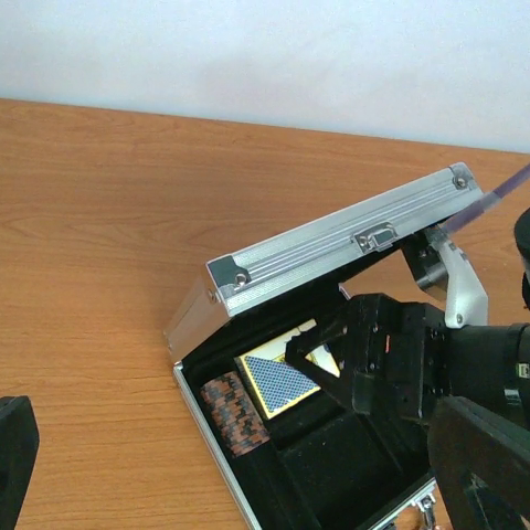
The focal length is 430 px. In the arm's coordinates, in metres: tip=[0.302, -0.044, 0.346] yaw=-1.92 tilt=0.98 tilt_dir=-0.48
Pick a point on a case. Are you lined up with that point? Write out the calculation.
Case: pixel (316, 466)
Spot straight below the gripper: (162, 497)
Offset right in the image ≈ 0.138 m
Offset up in the image ≈ 0.026 m
Image right, in the arm's axes = (cos(yaw), sin(yaw)) = (cos(-1.92), sin(-1.92)) = (-0.342, -0.940)
Image up, in the arm's axes = (-sin(yaw), cos(yaw)) = (0.940, -0.342)
Move = offset right × image right + offset up × image up = 0.138 × (-0.342, -0.940) + 0.026 × (0.940, -0.342) = (-0.023, -0.139) m
Target = tip + move = (0.302, -0.044) + (-0.023, -0.139) = (0.279, -0.183) m
Distance to move = √((-0.023)² + (-0.139)²) = 0.141 m
Lined up (within 0.02 m)? 0.141 ≥ 0.02, so no
